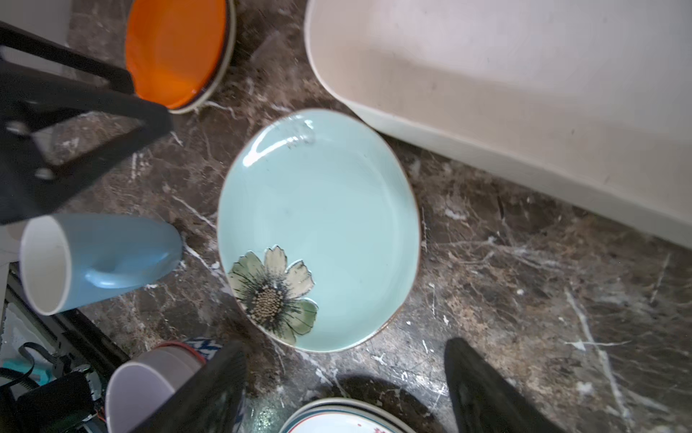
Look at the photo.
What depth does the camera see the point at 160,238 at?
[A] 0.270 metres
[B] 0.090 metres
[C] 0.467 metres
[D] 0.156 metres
A
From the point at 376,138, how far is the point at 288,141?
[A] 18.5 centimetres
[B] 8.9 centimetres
B
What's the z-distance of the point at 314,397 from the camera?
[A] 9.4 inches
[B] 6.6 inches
A
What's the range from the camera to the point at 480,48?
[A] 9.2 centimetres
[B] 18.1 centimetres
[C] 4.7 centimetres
B
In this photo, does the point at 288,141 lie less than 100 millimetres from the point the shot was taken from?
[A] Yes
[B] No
B
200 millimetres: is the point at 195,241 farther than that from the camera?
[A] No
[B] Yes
B
